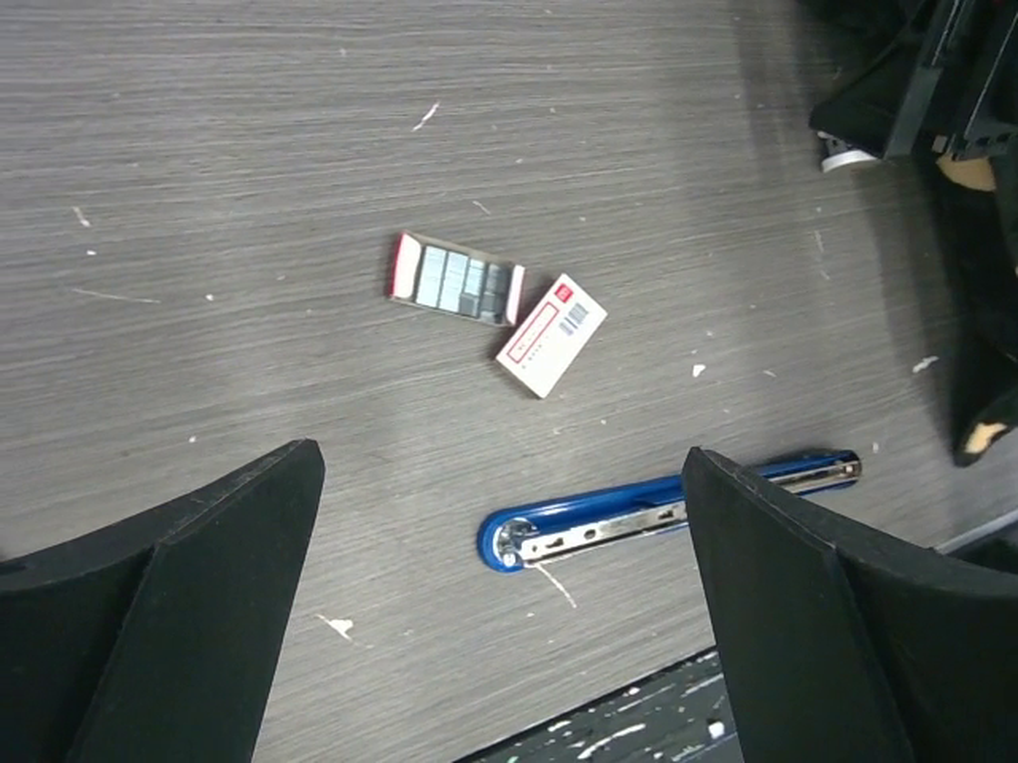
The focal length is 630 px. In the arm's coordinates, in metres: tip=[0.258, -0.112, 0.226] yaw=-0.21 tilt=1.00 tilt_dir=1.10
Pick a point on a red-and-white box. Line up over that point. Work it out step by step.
Red-and-white box: pixel (552, 333)
Going straight down, the gripper lands at: (360, 437)
Offset right in the picture ~ 0.107 m
Offset up in the picture ~ 0.063 m
Picture right, in the arm's axes = (cos(yaw), sin(yaw)) = (cos(-0.21), sin(-0.21)) = (0.978, -0.208)
Picture up, in the arm's axes = (-sin(yaw), cos(yaw)) = (0.208, 0.978)
Move = offset right * picture right + offset up * picture up = 0.107 * (0.978, -0.208) + 0.063 * (0.208, 0.978) = (0.118, 0.039) m
Target = tip + move = (0.258, -0.112) + (0.118, 0.039) = (0.376, -0.073) m
Length of the move = sqrt(0.118**2 + 0.039**2) = 0.124 m
Lined up already (within 0.02 m)? 0.124 >= 0.02, so no
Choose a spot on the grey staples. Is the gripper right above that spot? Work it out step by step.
Grey staples: pixel (460, 283)
Going straight down, the gripper lands at: (360, 437)
Offset right in the picture ~ 0.053 m
Offset up in the picture ~ 0.089 m
Picture right, in the arm's axes = (cos(yaw), sin(yaw)) = (cos(-0.21), sin(-0.21)) = (0.978, -0.208)
Picture up, in the arm's axes = (-sin(yaw), cos(yaw)) = (0.208, 0.978)
Move = offset right * picture right + offset up * picture up = 0.053 * (0.978, -0.208) + 0.089 * (0.208, 0.978) = (0.070, 0.076) m
Target = tip + move = (0.258, -0.112) + (0.070, 0.076) = (0.328, -0.036) m
Length of the move = sqrt(0.070**2 + 0.076**2) = 0.103 m
Lined up (within 0.02 m)? 0.103 >= 0.02, so no
